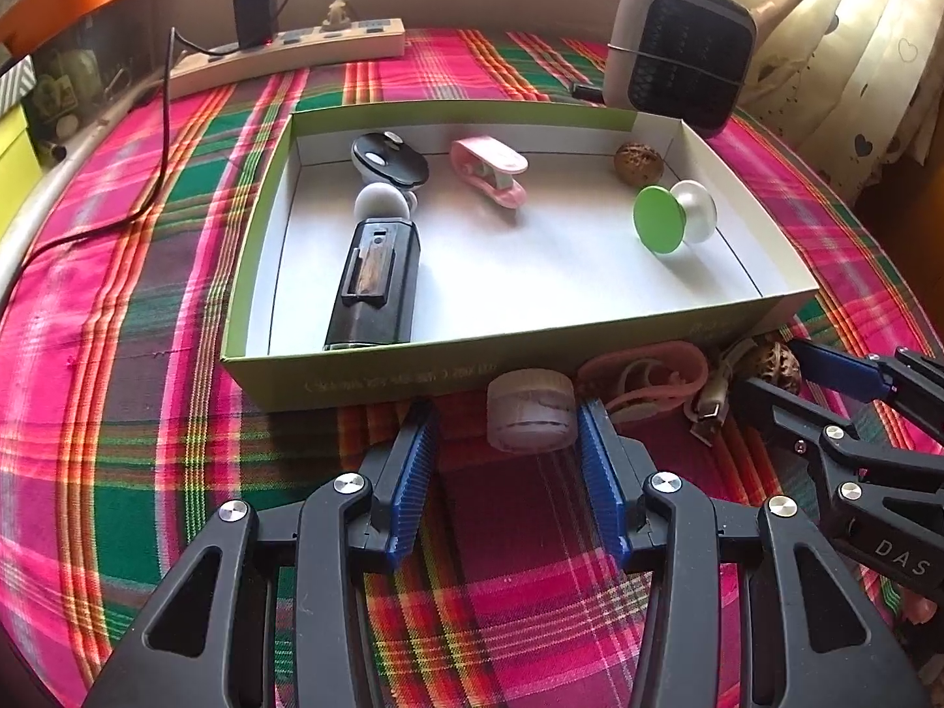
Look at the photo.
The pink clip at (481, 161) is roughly 2.5 centimetres across.
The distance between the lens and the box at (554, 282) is 16.8 centimetres.
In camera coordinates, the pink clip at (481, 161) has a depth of 18.5 centimetres.
